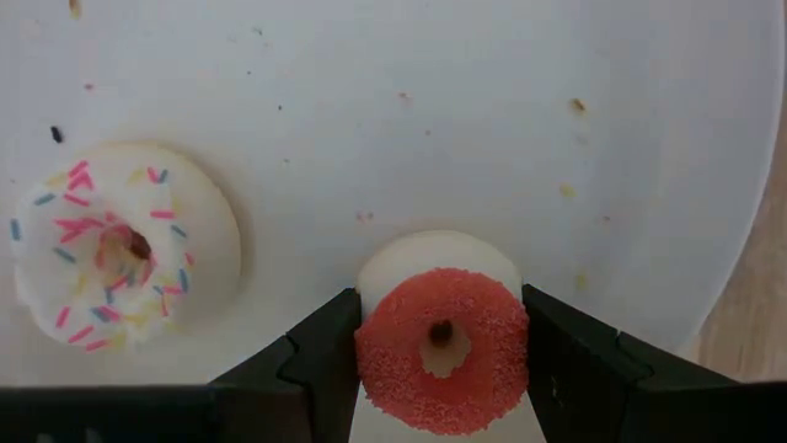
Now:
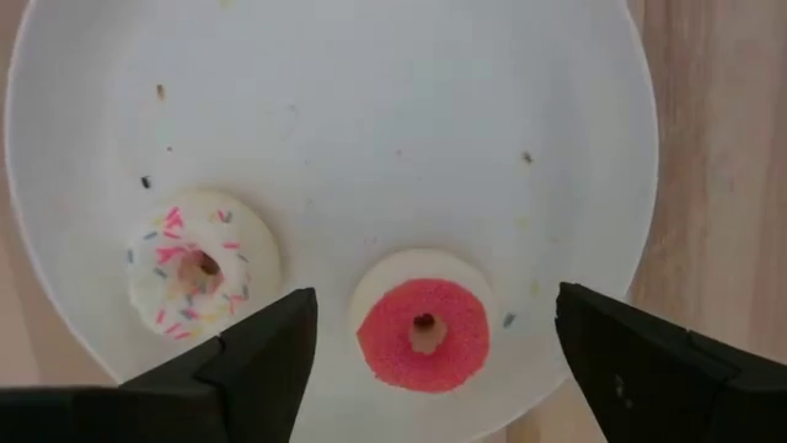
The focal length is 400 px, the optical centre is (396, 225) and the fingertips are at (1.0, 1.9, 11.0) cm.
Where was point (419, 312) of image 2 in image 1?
[434, 318]
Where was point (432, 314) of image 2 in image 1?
[450, 321]
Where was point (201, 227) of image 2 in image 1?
[119, 188]
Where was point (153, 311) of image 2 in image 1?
[52, 310]
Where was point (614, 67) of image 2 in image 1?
out of view
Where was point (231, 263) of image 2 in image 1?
[164, 241]
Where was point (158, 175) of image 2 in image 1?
[72, 123]
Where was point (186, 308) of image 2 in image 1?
[103, 305]
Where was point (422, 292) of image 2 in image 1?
[438, 289]
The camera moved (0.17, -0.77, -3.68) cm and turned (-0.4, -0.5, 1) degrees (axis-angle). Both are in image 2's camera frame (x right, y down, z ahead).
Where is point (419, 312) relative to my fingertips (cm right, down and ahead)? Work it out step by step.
Match in image 1: (434, 318)
Lens distortion: small
With the camera's turn undone = (434, 318) rotated by (0.4, 0.5, -1) degrees = (439, 314)
Shift in x = 439 - 419 = 20 px
Pixels from centre = 439 - 396 = 43 px
Depth = (focal length · move right - pixels from centre · move ahead) / shift = (400 · 0.17 - 43 · (-3.68)) / 20 = (68 - (-158.24)) / 20 = 226.24 / 20 = 11.3 cm
Right of the camera = (x - centre x) · depth / focal length = (419 - 396) · 11.3 / 400 = 0.6 cm
Down from the camera = (y - centre y) · depth / focal length = (312 - 225) · 11.3 / 400 = 2.5 cm
From the fingertips = (right, down, depth) - fingertips = (0.6, 2.5, 11.3) - (1.0, 1.9, 11.0) = (-0.4, 0.6, 0.3) cm
Between the fingers? yes
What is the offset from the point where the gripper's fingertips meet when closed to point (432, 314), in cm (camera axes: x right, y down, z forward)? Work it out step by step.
Match in image 1: (450, 321)
Lens distortion: small
With the camera's turn undone = (450, 321) rotated by (0.4, 0.5, -1) degrees = (455, 317)
Shift in x = 455 - 432 = 23 px
Pixels from centre = 455 - 396 = 59 px
Depth = (focal length · move right - pixels from centre · move ahead) / shift = (400 · 0.17 - 59 · (-3.68)) / 23 = (68 - (-217.12)) / 23 = 285.12 / 23 = 12.4 cm
Right of the camera = (x - centre x) · depth / focal length = (432 - 396) · 12.4 / 400 = 1.1 cm
Down from the camera = (y - centre y) · depth / focal length = (314 - 225) · 12.4 / 400 = 2.8 cm
From the fingertips = (right, down, depth) - fingertips = (1.1, 2.8, 12.4) - (1.0, 1.9, 11.0) = (0.1, 0.9, 1.4) cm
Between the fingers? maybe
